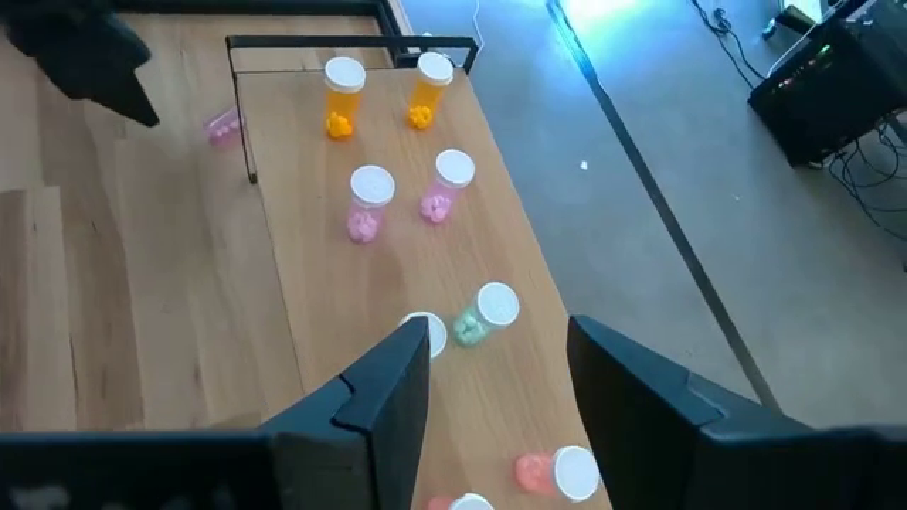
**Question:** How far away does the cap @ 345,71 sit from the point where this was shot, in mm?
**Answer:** Around 307 millimeters.

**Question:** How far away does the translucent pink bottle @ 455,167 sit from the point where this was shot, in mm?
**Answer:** Around 302 millimeters.

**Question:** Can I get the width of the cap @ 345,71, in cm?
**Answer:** It's about 2.5 centimeters across.

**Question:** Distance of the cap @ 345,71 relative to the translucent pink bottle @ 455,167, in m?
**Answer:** I'd say 0.099 meters.

